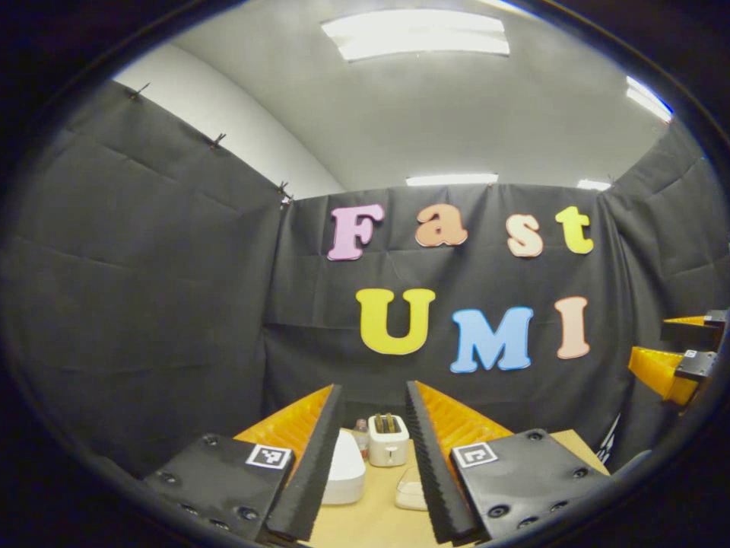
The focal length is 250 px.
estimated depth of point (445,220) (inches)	46
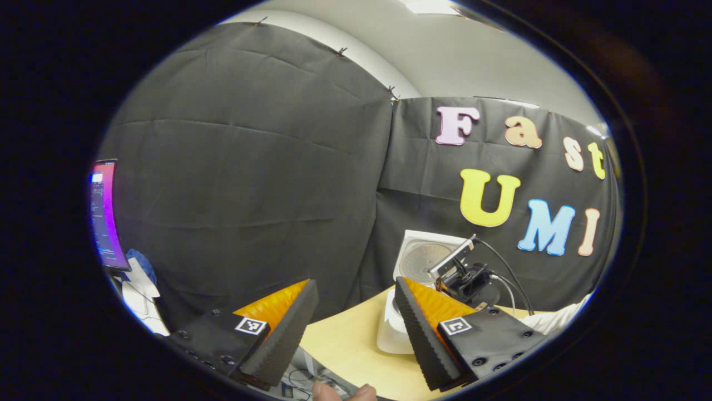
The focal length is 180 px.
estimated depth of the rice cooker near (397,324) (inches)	15
